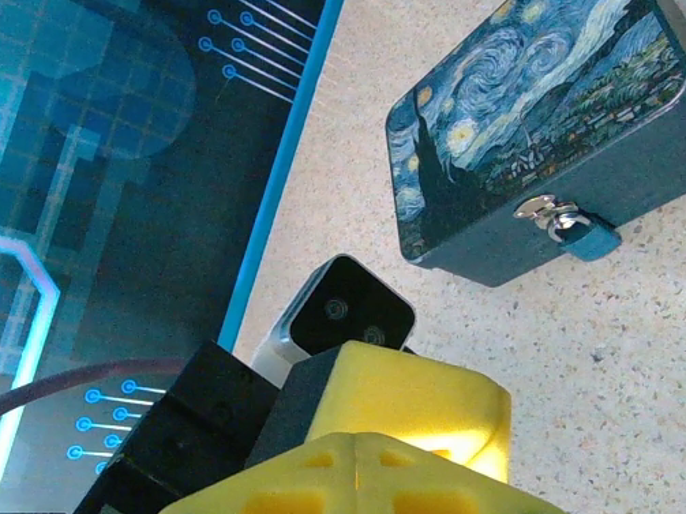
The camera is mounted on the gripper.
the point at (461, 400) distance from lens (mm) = 106
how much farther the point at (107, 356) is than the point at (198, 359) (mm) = 504
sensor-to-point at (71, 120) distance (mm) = 616
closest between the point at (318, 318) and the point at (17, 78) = point at (318, 318)
